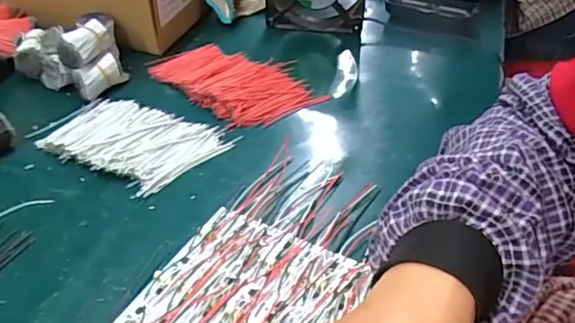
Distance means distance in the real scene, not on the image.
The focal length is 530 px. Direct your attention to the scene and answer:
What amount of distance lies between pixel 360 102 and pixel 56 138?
0.286 m

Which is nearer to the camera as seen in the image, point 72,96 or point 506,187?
point 506,187

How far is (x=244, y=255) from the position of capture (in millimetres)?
358

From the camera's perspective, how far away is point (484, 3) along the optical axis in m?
0.652

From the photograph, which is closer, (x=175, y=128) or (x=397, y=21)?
(x=175, y=128)

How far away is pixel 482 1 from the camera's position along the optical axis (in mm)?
655

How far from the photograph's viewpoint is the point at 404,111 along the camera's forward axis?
513 mm

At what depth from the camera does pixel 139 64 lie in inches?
22.85

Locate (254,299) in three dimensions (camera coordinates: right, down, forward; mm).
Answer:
(-21, 87, 329)

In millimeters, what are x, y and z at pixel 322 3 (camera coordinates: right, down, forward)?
(42, -187, 622)

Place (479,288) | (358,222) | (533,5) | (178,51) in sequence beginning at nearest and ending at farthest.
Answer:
(479,288), (358,222), (178,51), (533,5)

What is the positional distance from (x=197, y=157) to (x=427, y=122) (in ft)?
0.719

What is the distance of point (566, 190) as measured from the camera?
0.305 meters

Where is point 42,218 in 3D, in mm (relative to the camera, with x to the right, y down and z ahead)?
(-184, 43, 395)

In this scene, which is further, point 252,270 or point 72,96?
point 72,96

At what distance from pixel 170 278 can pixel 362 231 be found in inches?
5.44

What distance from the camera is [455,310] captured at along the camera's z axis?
22.6 centimetres

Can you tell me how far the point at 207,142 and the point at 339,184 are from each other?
0.126 metres

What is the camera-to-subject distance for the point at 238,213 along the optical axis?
39.2 cm

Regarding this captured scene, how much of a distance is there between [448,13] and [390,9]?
73mm

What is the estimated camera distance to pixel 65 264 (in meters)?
0.359

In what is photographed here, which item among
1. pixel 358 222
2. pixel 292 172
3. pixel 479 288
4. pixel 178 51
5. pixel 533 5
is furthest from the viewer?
pixel 533 5

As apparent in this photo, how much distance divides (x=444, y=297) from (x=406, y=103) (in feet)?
1.071
